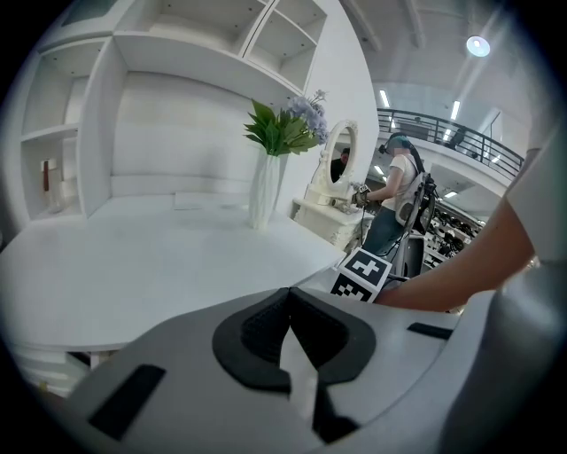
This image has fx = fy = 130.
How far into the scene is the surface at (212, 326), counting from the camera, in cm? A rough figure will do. 5 cm.
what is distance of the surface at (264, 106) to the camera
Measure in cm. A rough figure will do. 26 cm.
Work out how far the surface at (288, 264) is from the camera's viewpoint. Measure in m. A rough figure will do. 0.28 m.
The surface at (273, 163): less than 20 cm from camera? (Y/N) N.
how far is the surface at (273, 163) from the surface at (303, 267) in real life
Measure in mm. 265 mm.
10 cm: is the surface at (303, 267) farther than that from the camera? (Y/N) Y.
